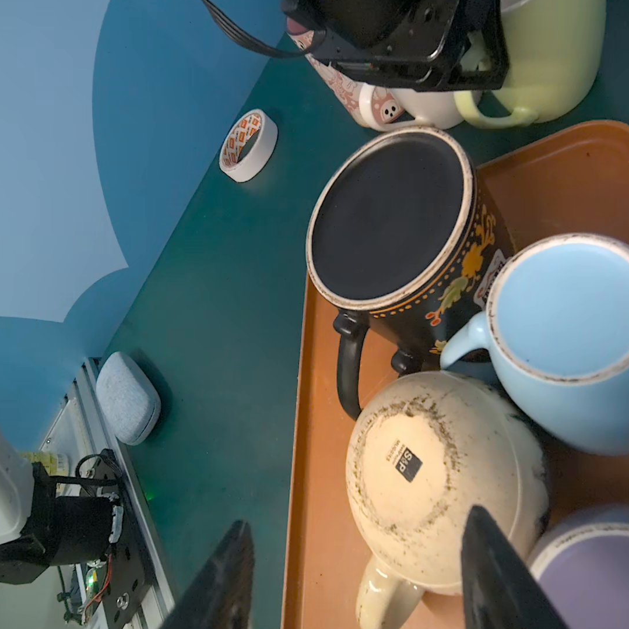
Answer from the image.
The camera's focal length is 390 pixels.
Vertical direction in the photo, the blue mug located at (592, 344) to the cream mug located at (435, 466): down.
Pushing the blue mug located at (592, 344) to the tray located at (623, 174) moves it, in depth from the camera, farther
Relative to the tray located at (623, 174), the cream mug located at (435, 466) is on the left in the image.
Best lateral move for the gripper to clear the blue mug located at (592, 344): left.
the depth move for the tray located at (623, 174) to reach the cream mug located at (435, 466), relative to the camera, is closer
